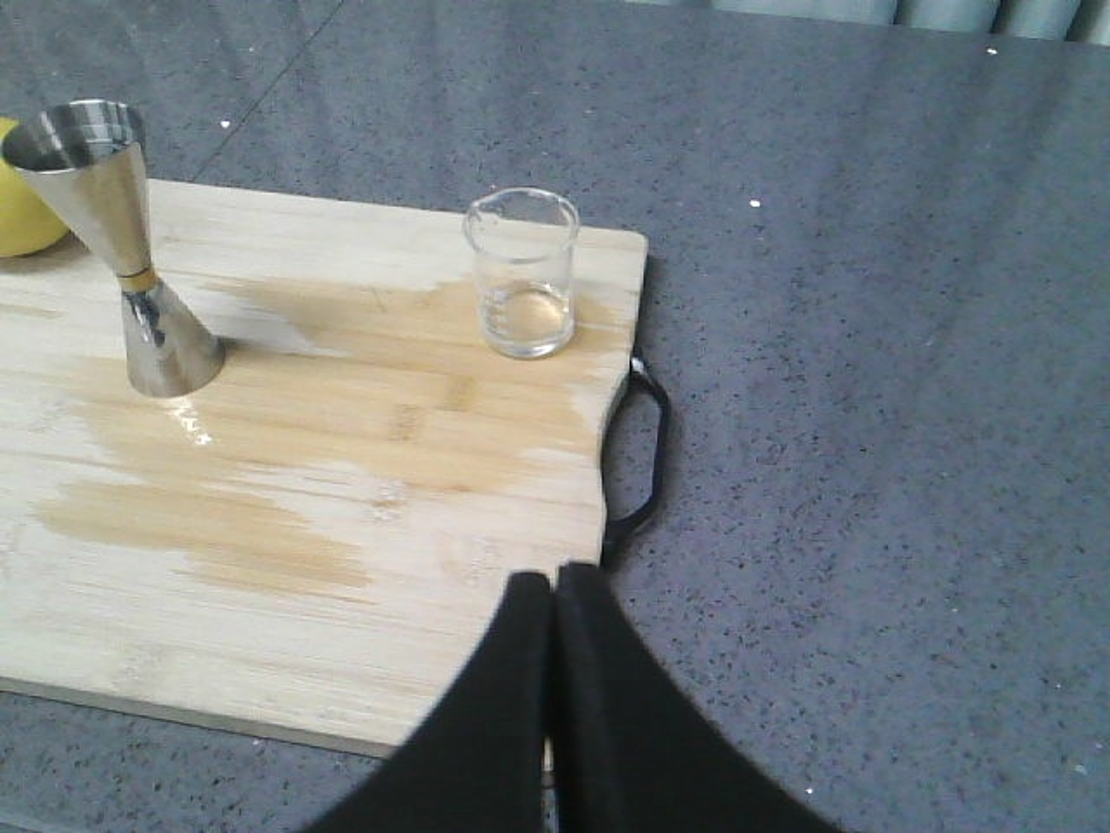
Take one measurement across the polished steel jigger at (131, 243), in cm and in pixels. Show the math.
Real size ≈ 12.2 cm
Endpoints: (52, 108), (211, 381)
Size in the image = √((211 - 52)² + (381 - 108)²) = 316 px
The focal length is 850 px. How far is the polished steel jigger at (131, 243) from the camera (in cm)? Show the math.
Depth = focal length · real size / size in the image = 850 · 12.2 / 316 = 32.8 cm
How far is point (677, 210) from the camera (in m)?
0.489
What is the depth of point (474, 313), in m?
0.405
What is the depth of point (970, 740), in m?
0.289
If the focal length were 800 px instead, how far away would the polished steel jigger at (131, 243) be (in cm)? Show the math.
Depth = focal length · real size / size in the image = 800 · 12.2 / 316 = 30.9 cm
